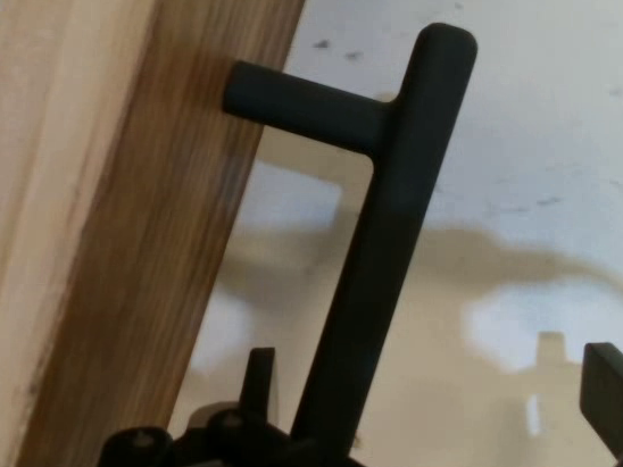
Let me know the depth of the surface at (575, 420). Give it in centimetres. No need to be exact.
22

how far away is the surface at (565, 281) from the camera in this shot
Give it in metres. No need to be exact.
0.22

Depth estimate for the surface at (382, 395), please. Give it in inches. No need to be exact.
9

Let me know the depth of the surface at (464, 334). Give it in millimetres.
225

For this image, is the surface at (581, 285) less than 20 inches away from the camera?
yes

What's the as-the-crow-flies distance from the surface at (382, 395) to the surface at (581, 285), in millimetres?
73

